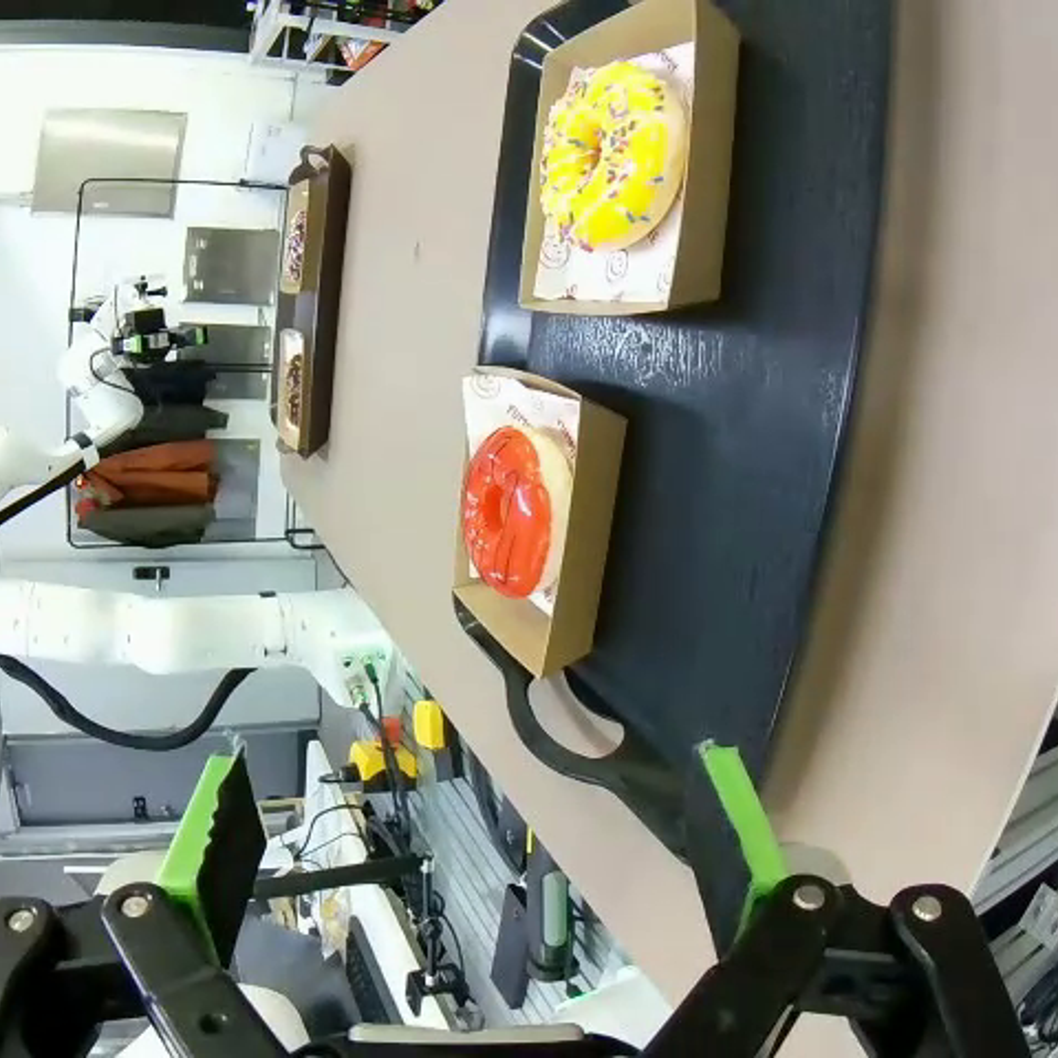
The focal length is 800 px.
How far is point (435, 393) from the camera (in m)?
0.634
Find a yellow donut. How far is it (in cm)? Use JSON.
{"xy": [616, 131], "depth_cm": 32.5}
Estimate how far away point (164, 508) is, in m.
4.065
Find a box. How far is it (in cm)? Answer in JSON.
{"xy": [699, 258], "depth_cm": 30.3}
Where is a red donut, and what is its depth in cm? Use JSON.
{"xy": [519, 472], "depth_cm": 42.2}
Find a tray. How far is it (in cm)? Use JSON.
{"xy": [732, 391], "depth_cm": 31.2}
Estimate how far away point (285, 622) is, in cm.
114.0
